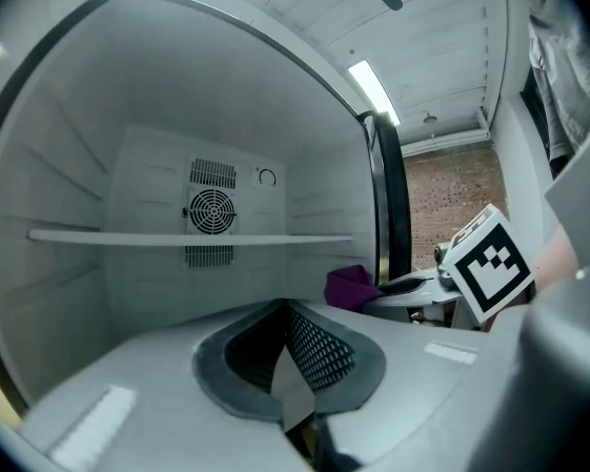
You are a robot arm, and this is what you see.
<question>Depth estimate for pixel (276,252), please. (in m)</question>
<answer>0.362 meters</answer>
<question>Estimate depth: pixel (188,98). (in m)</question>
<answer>0.150 meters</answer>
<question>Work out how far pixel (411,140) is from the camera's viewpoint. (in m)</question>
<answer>2.329 meters</answer>
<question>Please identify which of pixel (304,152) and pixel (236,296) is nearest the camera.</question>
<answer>pixel (236,296)</answer>
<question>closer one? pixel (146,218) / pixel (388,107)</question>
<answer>pixel (146,218)</answer>
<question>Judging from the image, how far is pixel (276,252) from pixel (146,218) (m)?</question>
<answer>0.263 meters</answer>
